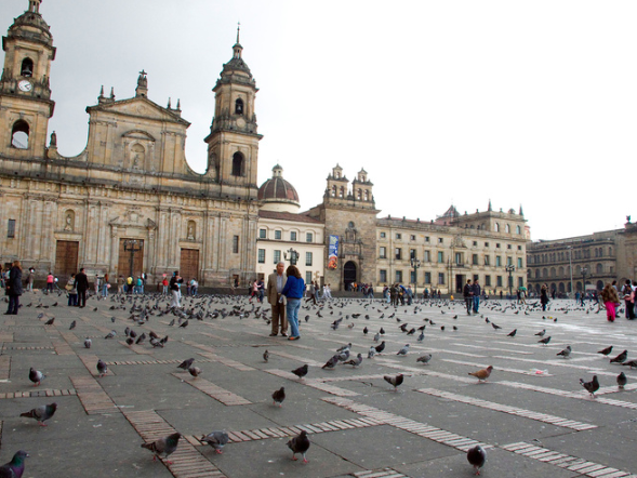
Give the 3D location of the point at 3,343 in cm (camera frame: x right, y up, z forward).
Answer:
(-517, -172, 841)

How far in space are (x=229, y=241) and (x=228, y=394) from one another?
44.1 meters

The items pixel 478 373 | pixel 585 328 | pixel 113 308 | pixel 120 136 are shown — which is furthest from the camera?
pixel 120 136

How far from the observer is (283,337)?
10575mm

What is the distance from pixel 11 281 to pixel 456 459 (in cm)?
1433

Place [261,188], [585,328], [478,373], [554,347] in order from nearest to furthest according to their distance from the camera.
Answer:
[478,373]
[554,347]
[585,328]
[261,188]

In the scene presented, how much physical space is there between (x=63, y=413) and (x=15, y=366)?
2.74 metres

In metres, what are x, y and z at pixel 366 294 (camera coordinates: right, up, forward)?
(4.78, -5.58, 50.03)

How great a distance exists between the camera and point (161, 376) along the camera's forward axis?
5.90 metres

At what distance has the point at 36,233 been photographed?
41719 millimetres

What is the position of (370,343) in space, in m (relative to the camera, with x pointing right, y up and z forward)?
(1.03, -2.07, 9.93)

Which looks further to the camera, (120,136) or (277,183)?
(277,183)

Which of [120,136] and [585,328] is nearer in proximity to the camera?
[585,328]

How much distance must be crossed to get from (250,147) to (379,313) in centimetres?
3309

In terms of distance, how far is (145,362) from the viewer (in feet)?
22.7

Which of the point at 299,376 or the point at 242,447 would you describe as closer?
the point at 242,447

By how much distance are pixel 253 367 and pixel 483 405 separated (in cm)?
321

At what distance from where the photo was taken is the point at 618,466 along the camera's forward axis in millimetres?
3048

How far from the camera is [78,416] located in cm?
411

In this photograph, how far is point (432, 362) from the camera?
731 centimetres

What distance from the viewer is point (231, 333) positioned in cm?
1118

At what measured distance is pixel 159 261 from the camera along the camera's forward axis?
1783 inches

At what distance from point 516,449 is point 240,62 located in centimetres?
5328
